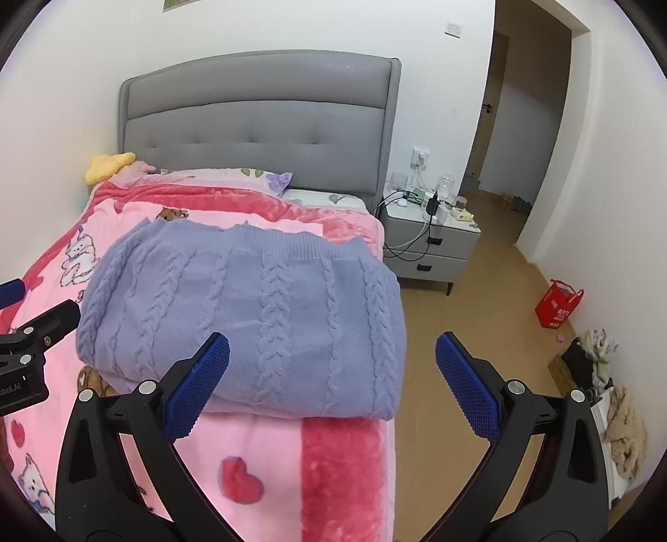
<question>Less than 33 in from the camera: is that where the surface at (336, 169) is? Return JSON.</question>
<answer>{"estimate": false}</answer>
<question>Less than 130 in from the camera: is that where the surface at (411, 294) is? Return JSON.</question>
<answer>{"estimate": true}</answer>
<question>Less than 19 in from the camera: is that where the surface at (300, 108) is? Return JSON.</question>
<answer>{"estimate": false}</answer>
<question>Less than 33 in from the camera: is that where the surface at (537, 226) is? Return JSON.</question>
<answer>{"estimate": false}</answer>
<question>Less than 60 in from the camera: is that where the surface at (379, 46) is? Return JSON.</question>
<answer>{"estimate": true}</answer>
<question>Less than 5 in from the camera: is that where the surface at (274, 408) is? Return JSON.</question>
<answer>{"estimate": false}</answer>
